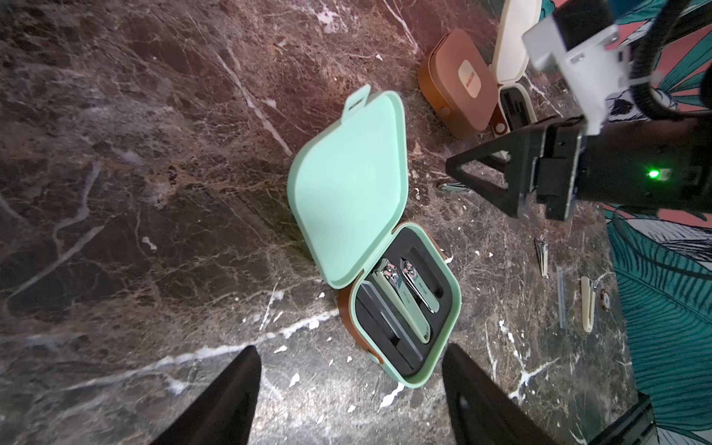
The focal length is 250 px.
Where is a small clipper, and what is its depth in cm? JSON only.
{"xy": [411, 277], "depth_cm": 22.6}
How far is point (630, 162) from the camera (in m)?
0.168
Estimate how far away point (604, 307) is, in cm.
48.4
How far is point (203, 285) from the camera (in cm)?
15.8
